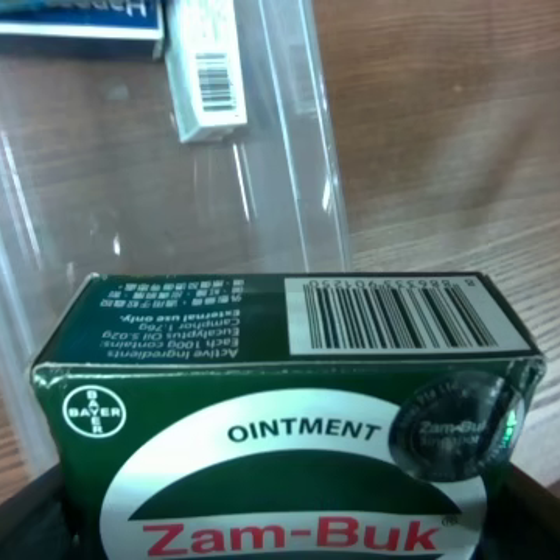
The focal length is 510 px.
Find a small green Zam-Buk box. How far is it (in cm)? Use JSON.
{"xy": [283, 411], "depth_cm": 6.3}
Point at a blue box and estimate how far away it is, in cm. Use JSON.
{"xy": [111, 28], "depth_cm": 21.7}
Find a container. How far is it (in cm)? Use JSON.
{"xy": [80, 195], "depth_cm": 25.4}
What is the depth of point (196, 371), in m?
0.061
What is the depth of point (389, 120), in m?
0.313
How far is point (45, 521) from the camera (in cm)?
6.7
